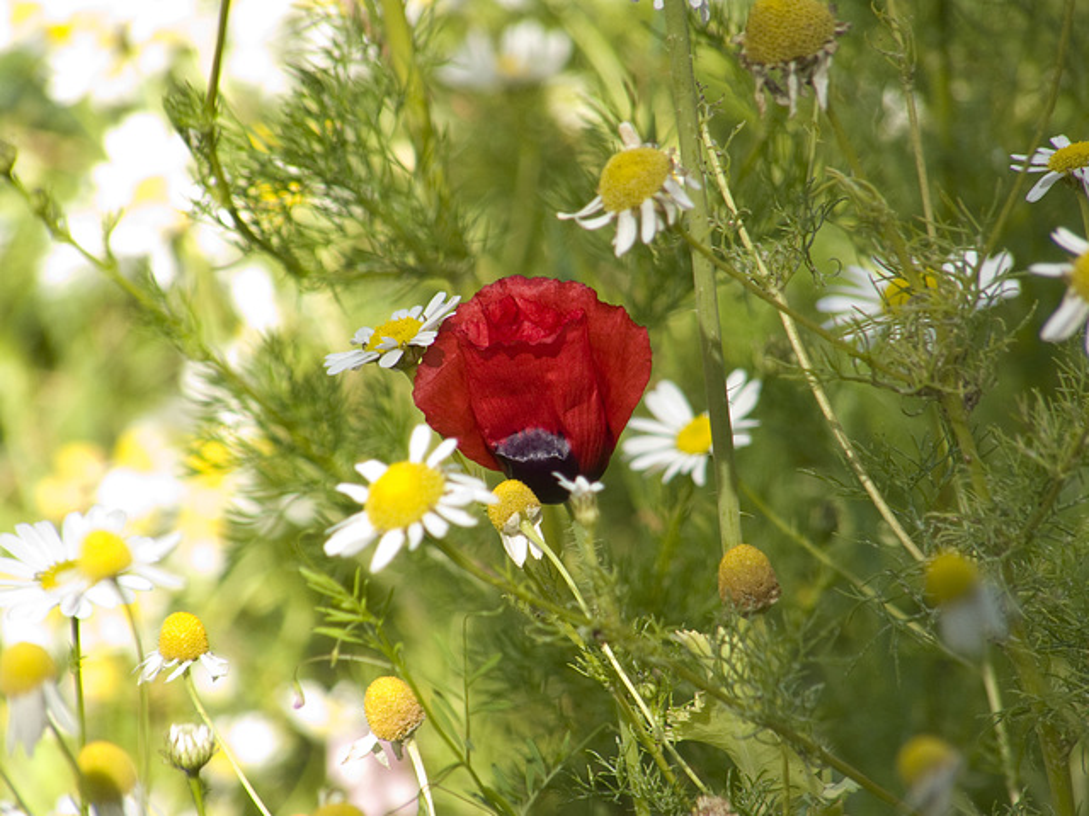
range to the daisy stem at <616, 663> ... 20 centimetres
range to the spot at pixel <545, 296> ... 22 centimetres
range to the spot at pixel <480, 391> ... 22 centimetres
range to the green stem at <1001, 733> ... 24 centimetres
range to the white daisy flower at <897, 291> ... 24 centimetres
range to the spot at pixel <478, 378> ... 22 centimetres
the daisy stem at <616, 663> to the red poppy flower at <535, 379> dist ... 4 centimetres
